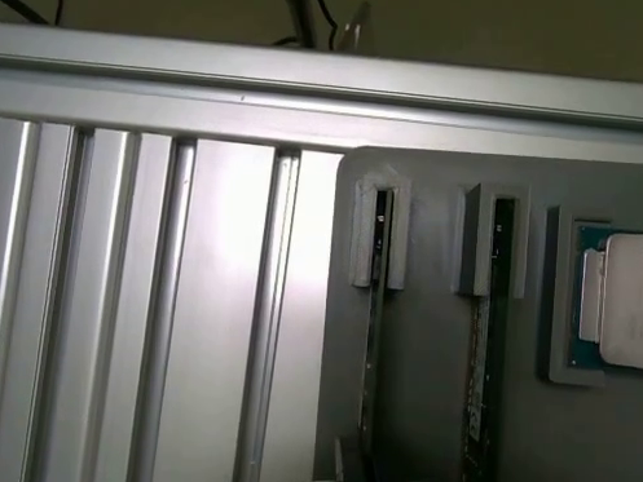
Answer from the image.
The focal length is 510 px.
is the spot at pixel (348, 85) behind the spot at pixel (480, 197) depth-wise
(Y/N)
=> Y
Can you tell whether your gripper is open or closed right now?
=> No, I can't see my gripper's fingers in this view, so I can't tell.
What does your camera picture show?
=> It shows a grooved silver metal surface with a dark grey holder carrying computer parts on the right.
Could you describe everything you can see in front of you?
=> On the right is a dark grey holder with two thin, upright circuit boards that look like memory sticks, and a metal-topped processor chip partly cut off by the edge of the view. The holder rests on a shiny silver metal surface with long grooves. Behind the surface's raised edge is a dim, blurry background with some dark cables.
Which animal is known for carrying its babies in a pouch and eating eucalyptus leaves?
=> That's the koala.
